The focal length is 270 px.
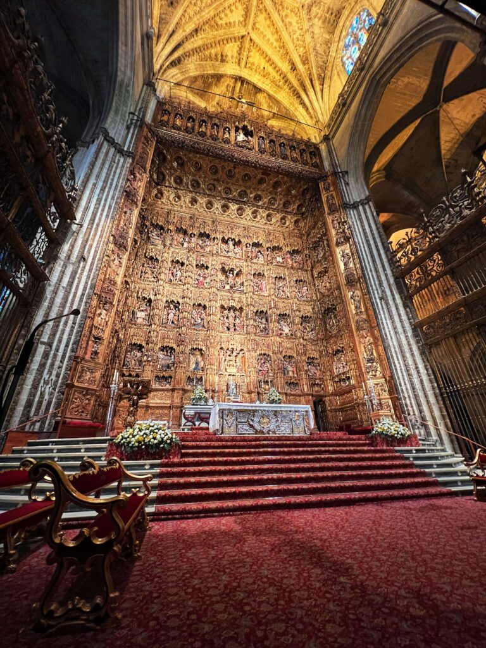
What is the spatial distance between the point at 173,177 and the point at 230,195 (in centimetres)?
362

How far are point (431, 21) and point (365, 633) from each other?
18.8 m

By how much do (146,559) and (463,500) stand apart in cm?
535

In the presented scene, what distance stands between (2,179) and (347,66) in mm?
21891

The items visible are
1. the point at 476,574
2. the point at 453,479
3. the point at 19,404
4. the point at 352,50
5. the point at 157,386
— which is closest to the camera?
the point at 476,574

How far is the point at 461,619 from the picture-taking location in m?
1.73

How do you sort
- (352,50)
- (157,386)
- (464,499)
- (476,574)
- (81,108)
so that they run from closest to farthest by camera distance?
(476,574) < (464,499) < (157,386) < (81,108) < (352,50)

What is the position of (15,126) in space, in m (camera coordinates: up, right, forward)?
(4.78, -5.52, 6.49)

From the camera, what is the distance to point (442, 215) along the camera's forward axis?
35.4 ft

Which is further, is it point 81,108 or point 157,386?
point 81,108

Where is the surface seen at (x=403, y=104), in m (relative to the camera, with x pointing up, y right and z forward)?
(12.38, 9.03, 15.06)

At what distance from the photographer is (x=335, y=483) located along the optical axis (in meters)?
5.29

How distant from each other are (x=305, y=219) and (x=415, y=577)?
61.0 feet

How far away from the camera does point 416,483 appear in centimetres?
552

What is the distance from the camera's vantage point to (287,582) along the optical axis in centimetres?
221

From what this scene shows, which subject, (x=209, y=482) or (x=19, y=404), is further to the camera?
(x=19, y=404)

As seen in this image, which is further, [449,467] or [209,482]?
[449,467]

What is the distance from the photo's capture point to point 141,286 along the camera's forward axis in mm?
13508

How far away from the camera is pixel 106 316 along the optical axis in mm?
9898

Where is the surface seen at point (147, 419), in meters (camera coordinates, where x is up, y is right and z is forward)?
(-3.97, -3.99, 11.15)

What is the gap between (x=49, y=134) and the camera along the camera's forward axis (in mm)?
7562

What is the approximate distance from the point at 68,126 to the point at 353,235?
16619 mm

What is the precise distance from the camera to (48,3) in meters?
11.3
